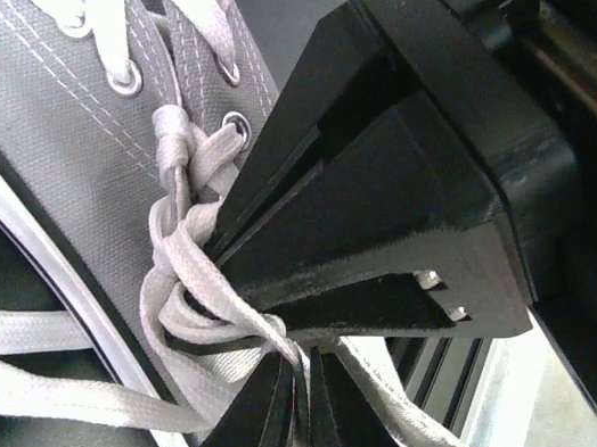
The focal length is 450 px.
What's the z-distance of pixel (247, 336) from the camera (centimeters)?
8.9 cm or so.
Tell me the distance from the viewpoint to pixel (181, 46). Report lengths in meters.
It's 0.099 m away.
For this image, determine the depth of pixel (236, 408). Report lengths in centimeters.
6.6 cm.
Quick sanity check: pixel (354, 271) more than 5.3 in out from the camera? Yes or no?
No
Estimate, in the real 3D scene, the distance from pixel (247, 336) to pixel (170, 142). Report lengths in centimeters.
That's roughly 4.4 cm.
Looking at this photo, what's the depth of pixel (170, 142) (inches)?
Somewhere near 3.8 in.
